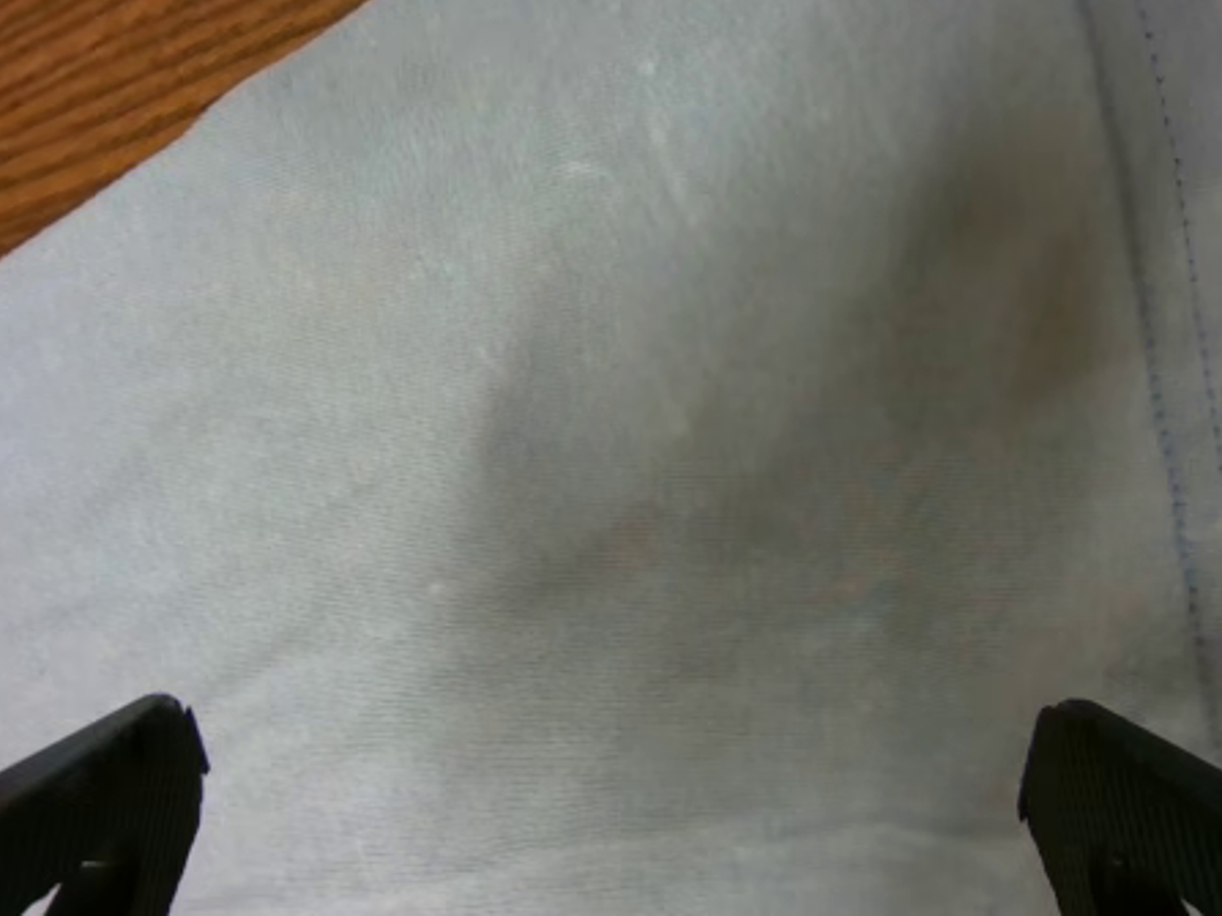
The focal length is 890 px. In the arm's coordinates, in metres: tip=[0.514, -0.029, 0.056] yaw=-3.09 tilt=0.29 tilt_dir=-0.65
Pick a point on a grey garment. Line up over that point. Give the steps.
Grey garment: pixel (671, 400)
Where the gripper would land: (691, 545)
Error right in the image ≈ -0.004 m
Error up in the image ≈ 0.025 m
Image right, in the arm's axes = (cos(yaw), sin(yaw)) = (cos(-3.09), sin(-3.09)) = (-0.999, -0.052)
Image up, in the arm's axes = (-sin(yaw), cos(yaw)) = (0.052, -0.999)
Move = error right × image right + error up × image up = -0.004 × (-0.999, -0.052) + 0.025 × (0.052, -0.999) = (0.005, -0.025) m
Goal = tip + move = (0.514, -0.029) + (0.005, -0.025) = (0.519, -0.054) m
Length of the move = √(0.005² + (-0.025)²) = 0.025 m
Lined up before the move (within 0.02 m)? 0.025 ≥ 0.02, so no
